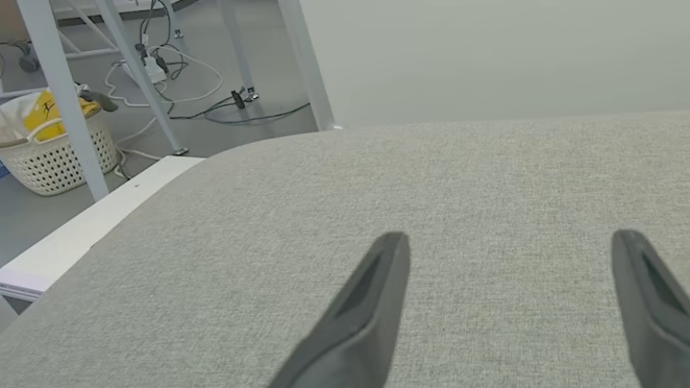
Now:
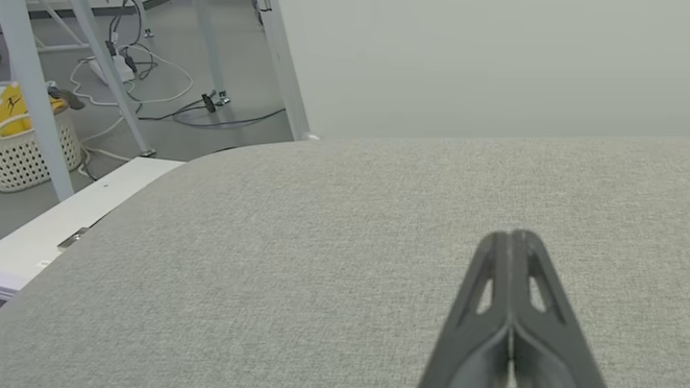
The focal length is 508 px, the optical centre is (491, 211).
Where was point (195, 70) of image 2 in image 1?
[224, 67]
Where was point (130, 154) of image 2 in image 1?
[162, 154]
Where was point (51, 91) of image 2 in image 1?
[83, 94]
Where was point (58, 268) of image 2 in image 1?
[75, 273]
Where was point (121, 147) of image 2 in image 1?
[155, 147]
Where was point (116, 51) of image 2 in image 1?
[147, 53]
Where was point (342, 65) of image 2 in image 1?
[363, 51]
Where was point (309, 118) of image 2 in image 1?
[332, 108]
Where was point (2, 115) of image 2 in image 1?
[39, 120]
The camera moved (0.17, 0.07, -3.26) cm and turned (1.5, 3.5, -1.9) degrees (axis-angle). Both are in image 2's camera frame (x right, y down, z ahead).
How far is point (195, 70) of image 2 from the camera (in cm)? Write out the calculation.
Match in image 1: (224, 67)
Lens distortion: small
Without the rotation = (224, 67) rotated by (-1.5, -3.5, 1.9) degrees = (190, 67)
Shift in x = 190 - 195 = -5 px, too small to triangulate
Depth by eye ~ 184.0 cm
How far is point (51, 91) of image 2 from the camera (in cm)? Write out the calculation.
Match in image 1: (83, 94)
Lens distortion: too large to triangulate
Depth by eye ~ 121.4 cm
